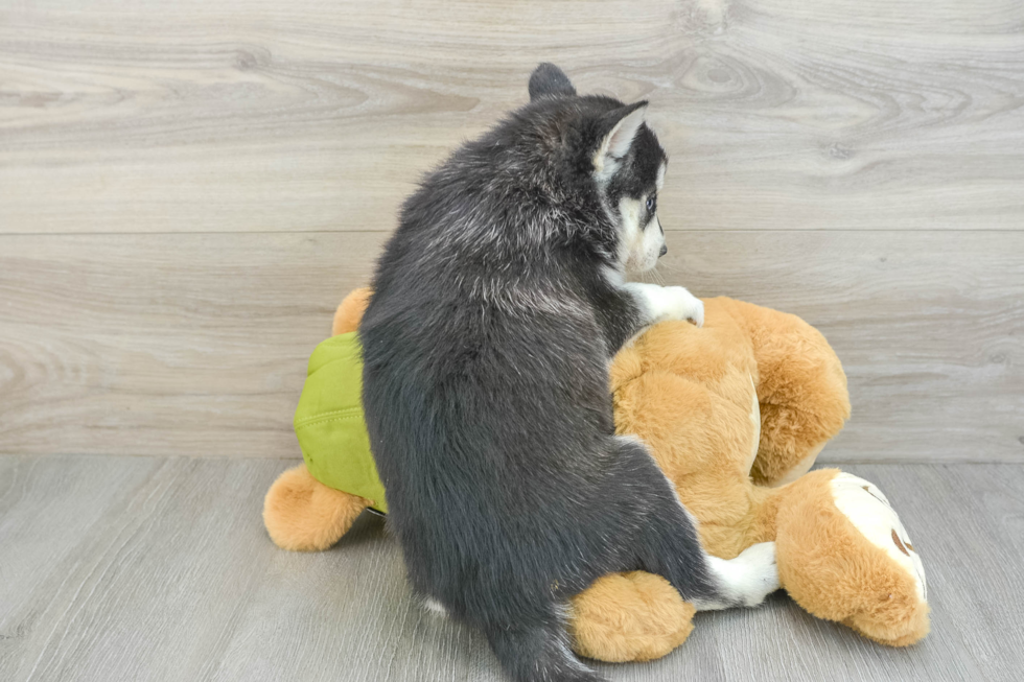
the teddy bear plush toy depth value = 622 millimetres
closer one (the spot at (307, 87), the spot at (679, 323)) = the spot at (679, 323)
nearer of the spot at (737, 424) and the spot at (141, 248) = the spot at (737, 424)
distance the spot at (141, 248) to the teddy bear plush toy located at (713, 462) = 471 millimetres
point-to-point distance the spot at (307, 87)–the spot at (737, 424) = 393 millimetres
